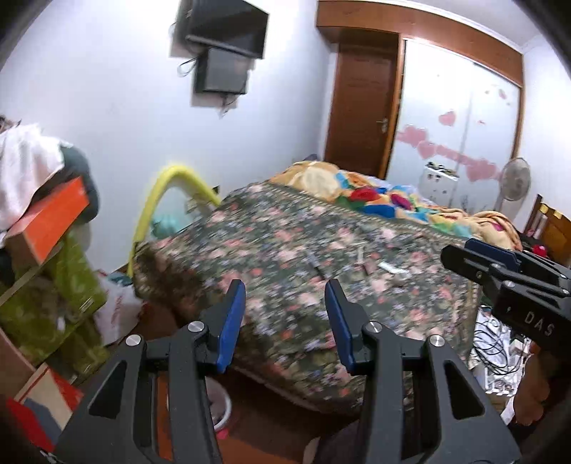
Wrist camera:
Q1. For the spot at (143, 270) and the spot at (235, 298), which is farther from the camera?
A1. the spot at (143, 270)

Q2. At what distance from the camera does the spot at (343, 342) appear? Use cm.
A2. 8.0 cm

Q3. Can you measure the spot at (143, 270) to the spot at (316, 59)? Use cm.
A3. 270.5 cm

